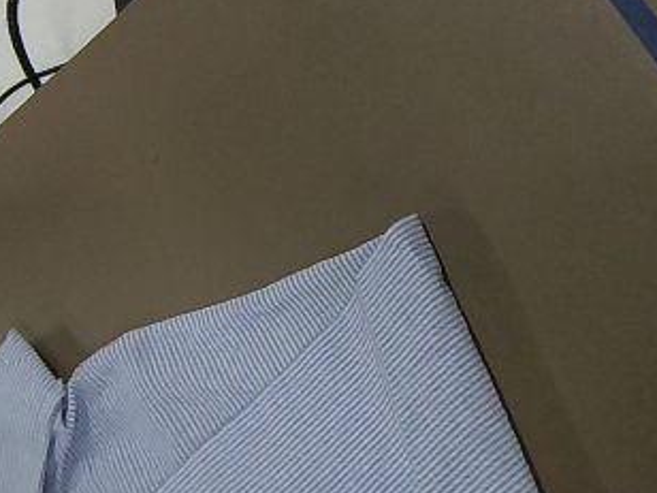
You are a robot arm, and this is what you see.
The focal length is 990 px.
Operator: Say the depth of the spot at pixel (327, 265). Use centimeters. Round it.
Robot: 42
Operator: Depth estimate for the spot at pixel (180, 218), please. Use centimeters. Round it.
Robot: 46
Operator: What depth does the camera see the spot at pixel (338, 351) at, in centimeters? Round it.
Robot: 41
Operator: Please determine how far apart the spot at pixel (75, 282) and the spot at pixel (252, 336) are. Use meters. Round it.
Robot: 0.11
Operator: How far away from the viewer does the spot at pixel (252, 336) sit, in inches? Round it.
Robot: 17
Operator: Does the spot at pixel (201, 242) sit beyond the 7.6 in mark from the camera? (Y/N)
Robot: Y.
